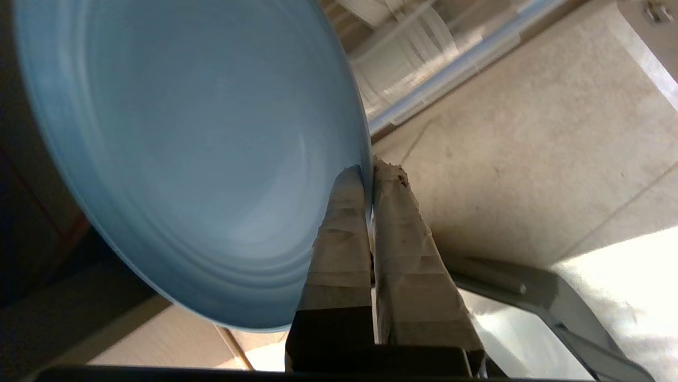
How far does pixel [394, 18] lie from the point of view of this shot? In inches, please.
Close to 13.6 in.
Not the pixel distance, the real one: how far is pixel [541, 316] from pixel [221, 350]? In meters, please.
Somewhere around 1.009 m.
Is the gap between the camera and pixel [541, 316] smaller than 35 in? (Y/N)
Y.
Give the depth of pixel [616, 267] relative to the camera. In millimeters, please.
Roughly 572 mm from the viewpoint.
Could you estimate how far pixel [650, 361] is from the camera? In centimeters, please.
Somewhere near 59.9 cm.
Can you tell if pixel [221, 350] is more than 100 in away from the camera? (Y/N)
N.
